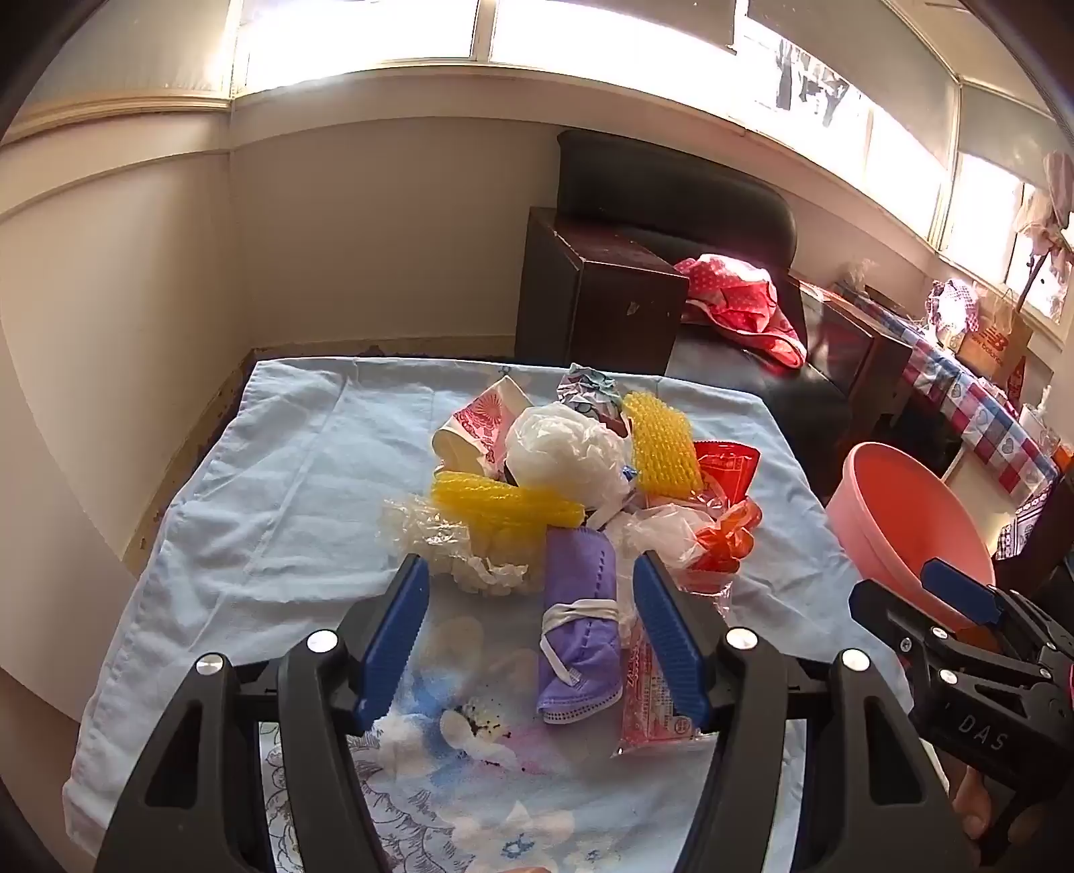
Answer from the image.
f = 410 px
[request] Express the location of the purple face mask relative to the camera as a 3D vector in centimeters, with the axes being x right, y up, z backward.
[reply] (2.1, -10.1, -16.2)
